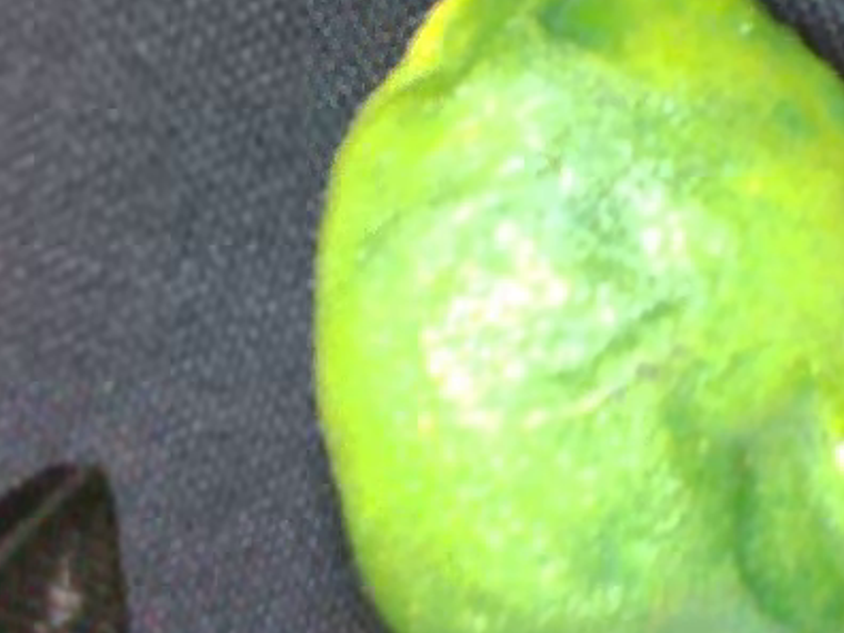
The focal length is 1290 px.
Query: Estimate the straight-line distance from the gripper tips to the green fruit at x=634, y=371. No need to be exact.
Result: 20 mm.
